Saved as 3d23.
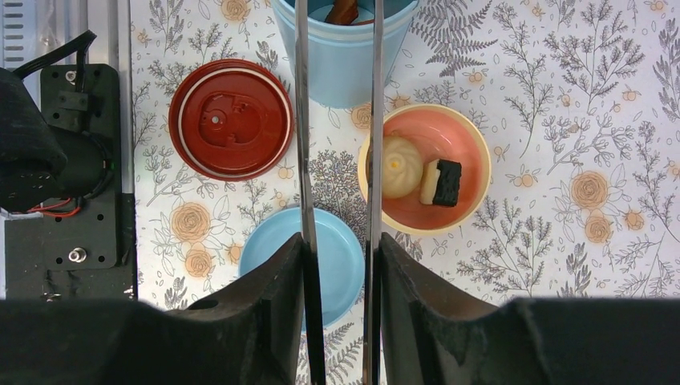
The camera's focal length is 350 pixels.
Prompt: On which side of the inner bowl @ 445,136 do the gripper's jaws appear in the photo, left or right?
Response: left

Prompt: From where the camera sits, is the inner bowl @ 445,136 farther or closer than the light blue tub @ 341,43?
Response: farther

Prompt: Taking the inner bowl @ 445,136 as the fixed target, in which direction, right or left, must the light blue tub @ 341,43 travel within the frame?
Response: right

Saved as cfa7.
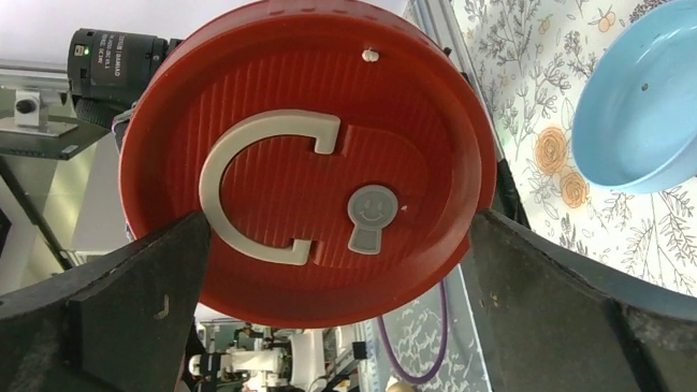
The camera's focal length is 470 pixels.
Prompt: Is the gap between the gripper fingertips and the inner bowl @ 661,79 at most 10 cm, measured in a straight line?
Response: No

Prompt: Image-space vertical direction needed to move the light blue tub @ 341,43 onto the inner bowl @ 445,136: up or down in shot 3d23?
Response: down

